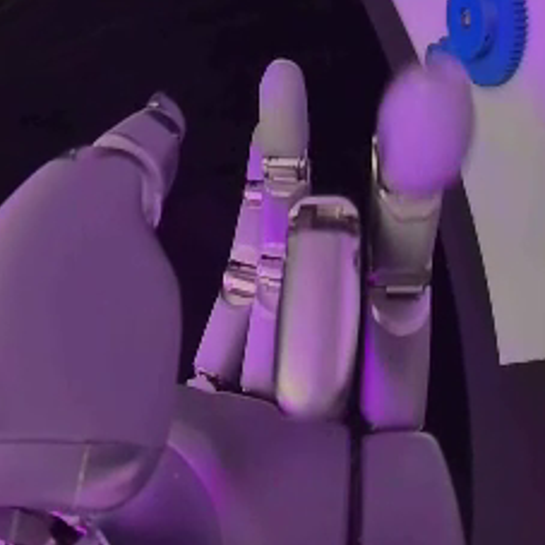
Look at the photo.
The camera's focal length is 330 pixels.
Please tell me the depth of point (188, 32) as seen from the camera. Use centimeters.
73.6 centimeters
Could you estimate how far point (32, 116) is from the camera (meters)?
0.707 meters
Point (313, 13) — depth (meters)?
0.735 meters
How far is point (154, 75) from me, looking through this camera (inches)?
28.0 inches
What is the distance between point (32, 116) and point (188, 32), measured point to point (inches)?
19.6 inches
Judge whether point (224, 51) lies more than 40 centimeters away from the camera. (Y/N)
Y
